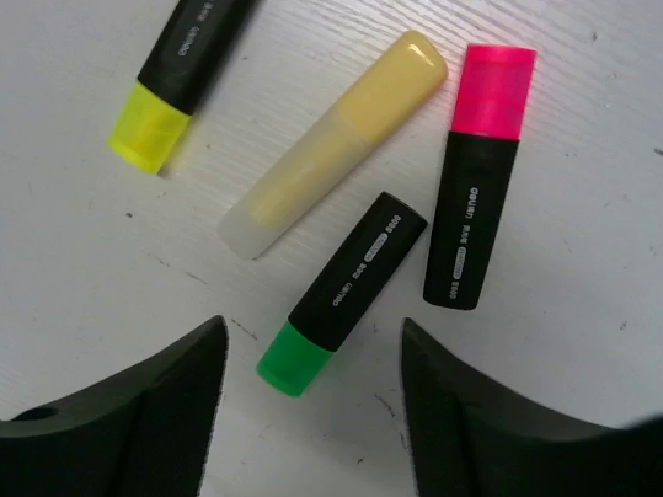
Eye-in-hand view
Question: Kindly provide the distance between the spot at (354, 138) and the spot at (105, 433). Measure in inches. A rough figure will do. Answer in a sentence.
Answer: distance from the spot at (354, 138) to the spot at (105, 433) is roughly 6 inches

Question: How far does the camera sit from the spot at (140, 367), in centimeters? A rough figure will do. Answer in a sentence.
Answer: The range from the camera to the spot at (140, 367) is 10 centimeters.

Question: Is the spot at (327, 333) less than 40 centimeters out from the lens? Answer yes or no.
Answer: Yes.

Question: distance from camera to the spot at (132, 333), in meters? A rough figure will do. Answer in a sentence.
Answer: The z-distance from the camera to the spot at (132, 333) is 0.25 meters.

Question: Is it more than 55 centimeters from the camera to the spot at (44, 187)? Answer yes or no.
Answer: No.

